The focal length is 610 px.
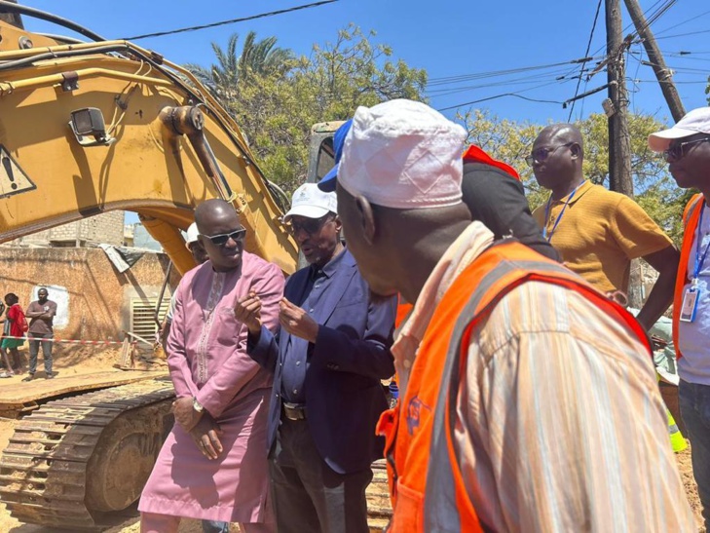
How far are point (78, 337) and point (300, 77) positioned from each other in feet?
35.8

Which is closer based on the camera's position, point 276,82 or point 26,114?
point 26,114

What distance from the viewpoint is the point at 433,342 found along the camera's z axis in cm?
107

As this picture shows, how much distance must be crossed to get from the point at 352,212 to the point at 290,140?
17966 mm

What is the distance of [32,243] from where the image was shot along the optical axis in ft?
56.2

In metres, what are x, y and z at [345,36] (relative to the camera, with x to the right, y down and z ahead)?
(-0.33, -7.71, 20.38)

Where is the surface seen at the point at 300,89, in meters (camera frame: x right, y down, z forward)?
(-1.77, -5.76, 19.75)

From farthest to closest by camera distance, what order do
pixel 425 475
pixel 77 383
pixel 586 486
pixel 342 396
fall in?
pixel 77 383
pixel 342 396
pixel 425 475
pixel 586 486

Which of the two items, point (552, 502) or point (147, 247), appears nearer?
point (552, 502)

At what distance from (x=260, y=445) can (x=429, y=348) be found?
7.50ft

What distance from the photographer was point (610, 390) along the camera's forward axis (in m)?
0.84

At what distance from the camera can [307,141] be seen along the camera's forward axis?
19000 mm

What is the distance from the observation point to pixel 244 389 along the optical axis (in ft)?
10.4

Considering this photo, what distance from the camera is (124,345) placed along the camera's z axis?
46.6 ft

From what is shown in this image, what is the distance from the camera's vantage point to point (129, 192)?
3730mm

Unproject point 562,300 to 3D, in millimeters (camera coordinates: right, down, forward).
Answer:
(311, 51, 909)

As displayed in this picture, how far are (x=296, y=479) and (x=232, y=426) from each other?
53 cm

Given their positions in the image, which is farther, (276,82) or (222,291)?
(276,82)

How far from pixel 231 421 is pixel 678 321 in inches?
86.1

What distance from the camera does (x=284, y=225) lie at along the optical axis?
549cm

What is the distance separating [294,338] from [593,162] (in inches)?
981

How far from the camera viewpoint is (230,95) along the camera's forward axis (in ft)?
72.0

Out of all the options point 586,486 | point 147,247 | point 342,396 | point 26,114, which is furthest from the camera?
point 147,247
